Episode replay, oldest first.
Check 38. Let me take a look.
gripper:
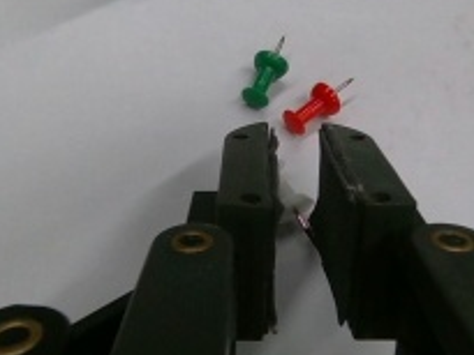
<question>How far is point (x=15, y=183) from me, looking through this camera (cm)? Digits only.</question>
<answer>10.6</answer>
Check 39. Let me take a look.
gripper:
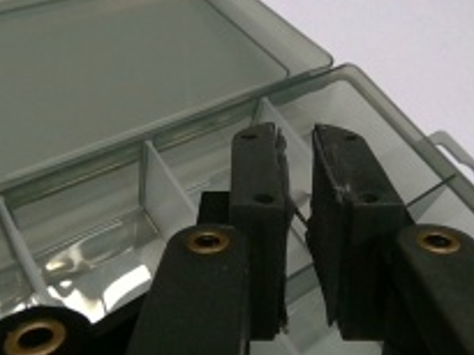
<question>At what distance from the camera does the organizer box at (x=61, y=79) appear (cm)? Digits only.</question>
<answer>22.3</answer>
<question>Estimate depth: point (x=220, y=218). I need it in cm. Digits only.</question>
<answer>8.9</answer>
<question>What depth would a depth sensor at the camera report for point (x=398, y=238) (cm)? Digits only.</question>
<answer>7.5</answer>
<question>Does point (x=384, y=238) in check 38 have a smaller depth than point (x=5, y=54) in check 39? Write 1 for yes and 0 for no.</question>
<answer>1</answer>
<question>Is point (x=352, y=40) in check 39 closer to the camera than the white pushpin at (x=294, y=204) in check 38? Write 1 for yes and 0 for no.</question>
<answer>0</answer>
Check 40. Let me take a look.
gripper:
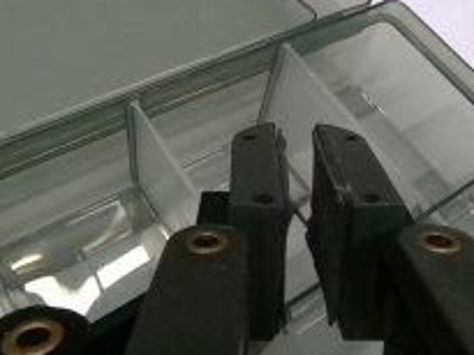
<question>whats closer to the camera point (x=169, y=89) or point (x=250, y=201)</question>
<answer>point (x=250, y=201)</answer>
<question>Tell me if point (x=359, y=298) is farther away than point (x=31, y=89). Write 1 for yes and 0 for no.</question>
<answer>0</answer>
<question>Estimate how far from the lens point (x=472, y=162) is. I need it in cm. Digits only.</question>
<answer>16.4</answer>
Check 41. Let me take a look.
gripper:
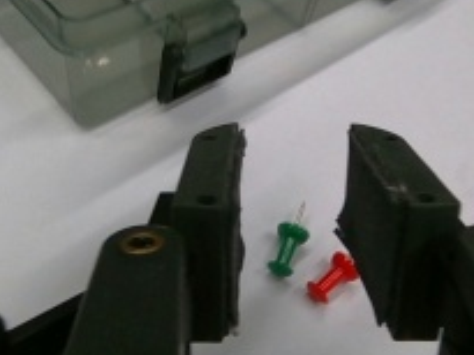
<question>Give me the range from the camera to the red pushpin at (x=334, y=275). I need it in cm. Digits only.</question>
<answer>13.0</answer>
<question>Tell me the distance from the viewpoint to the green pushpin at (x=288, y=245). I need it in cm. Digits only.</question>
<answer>13.4</answer>
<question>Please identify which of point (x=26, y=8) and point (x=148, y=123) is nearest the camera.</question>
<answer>point (x=26, y=8)</answer>
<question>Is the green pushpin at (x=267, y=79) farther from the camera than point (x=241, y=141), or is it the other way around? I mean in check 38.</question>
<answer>green pushpin at (x=267, y=79)</answer>
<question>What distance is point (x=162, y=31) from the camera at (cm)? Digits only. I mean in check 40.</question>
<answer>19.0</answer>
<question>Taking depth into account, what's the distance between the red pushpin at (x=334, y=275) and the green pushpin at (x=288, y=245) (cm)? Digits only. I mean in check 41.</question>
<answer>1.4</answer>
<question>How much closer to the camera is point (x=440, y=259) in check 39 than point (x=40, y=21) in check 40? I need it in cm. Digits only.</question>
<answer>11.8</answer>
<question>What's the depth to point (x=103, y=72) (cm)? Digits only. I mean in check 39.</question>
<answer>23.0</answer>
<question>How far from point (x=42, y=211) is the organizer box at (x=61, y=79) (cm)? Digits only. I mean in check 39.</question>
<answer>6.4</answer>
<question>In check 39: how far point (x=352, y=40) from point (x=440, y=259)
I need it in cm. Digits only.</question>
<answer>24.1</answer>
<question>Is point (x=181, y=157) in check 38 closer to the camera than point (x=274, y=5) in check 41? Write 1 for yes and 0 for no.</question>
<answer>1</answer>
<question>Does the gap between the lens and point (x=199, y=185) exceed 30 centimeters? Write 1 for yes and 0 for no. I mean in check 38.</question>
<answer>0</answer>
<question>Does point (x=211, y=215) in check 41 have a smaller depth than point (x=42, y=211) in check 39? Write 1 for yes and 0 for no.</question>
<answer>1</answer>
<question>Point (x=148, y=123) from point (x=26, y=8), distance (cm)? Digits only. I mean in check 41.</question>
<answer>4.7</answer>
